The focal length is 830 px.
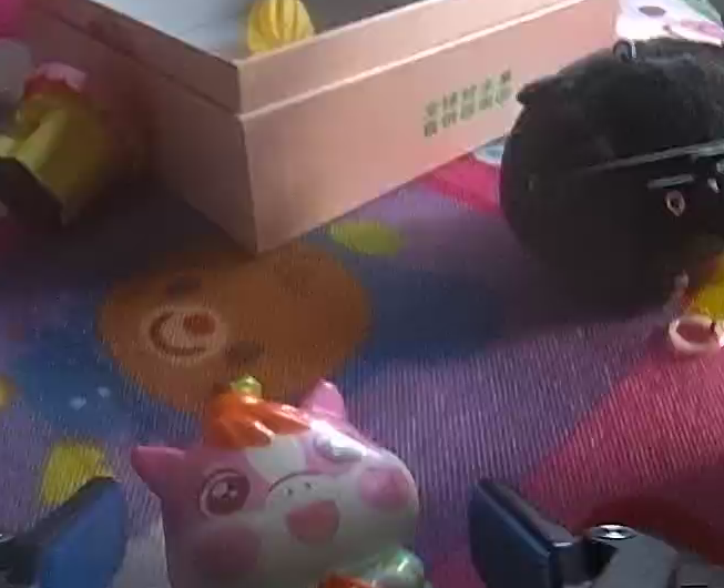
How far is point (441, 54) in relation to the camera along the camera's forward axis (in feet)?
0.931

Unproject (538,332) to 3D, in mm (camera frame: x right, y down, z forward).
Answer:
(51, 11, 238)

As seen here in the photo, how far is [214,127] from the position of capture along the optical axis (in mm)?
254

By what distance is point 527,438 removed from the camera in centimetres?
20.6

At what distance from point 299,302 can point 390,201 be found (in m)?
0.064

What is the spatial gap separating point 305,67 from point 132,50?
72mm

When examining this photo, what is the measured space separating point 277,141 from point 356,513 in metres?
0.155

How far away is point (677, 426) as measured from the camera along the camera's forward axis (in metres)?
0.206

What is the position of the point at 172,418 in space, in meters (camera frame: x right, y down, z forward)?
(-0.050, 0.033, 0.215)

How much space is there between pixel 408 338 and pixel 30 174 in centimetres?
13.9

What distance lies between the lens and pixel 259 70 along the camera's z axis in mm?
237

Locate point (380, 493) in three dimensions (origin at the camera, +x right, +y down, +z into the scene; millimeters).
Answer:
(3, 30, 125)

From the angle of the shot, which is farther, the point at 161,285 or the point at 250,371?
the point at 161,285

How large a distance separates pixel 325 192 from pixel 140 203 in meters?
0.073

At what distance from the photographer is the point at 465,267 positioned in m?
0.264

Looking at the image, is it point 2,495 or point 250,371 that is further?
point 250,371

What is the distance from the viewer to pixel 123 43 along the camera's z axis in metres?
0.282

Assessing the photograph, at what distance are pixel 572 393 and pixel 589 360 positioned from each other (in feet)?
0.048

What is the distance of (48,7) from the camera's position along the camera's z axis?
330 millimetres

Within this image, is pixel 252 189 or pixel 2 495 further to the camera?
pixel 252 189

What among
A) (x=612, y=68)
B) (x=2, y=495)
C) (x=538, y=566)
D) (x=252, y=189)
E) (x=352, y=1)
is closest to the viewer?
(x=538, y=566)

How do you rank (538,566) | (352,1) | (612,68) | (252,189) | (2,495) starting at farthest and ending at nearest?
(352,1) → (252,189) → (612,68) → (2,495) → (538,566)

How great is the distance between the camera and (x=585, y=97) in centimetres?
22.1
